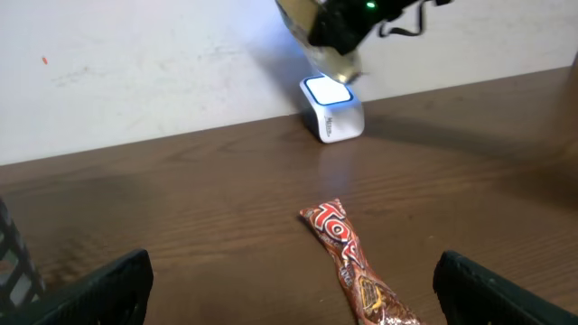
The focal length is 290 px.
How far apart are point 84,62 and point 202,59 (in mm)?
192

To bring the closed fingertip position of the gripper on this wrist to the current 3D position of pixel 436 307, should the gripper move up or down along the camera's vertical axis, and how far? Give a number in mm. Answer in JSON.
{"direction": "down", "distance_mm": 91}

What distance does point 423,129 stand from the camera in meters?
0.545

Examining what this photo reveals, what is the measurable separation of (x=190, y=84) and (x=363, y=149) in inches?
13.44

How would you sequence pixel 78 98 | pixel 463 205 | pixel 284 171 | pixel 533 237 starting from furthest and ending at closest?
pixel 78 98 > pixel 284 171 > pixel 463 205 > pixel 533 237

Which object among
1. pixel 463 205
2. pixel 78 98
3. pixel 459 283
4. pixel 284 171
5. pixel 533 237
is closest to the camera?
pixel 459 283

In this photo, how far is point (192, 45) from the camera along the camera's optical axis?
20.61 inches

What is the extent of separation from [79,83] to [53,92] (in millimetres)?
43

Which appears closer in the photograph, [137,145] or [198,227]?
[198,227]

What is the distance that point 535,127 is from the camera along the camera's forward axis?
52.6 centimetres

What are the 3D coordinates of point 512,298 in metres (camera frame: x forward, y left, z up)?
(0.064, -0.049, -0.030)

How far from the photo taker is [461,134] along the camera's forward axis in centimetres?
52.2

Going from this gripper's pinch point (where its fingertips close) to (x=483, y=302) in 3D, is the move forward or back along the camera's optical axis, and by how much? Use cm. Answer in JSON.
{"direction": "back", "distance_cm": 2.3}

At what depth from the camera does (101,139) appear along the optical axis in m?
0.550

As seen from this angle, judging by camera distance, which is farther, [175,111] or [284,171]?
[175,111]

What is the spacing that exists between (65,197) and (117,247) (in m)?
0.168

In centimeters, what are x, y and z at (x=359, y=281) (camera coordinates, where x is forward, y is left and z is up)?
(25.4, -5.9, -10.2)

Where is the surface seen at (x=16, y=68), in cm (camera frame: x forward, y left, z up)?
(46.3, 43.8, 15.1)

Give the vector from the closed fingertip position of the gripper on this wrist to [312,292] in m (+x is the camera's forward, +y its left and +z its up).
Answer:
(0.178, -0.021, -0.087)

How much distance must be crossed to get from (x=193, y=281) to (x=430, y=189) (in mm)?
313

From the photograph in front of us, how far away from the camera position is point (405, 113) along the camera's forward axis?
0.612 m

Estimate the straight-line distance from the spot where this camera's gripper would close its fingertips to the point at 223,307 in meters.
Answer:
0.206

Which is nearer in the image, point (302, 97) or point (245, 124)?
point (302, 97)

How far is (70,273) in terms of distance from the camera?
30.6 cm

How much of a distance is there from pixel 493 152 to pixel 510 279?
0.259 m

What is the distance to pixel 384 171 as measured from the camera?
1.432ft

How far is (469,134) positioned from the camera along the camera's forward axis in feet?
1.697
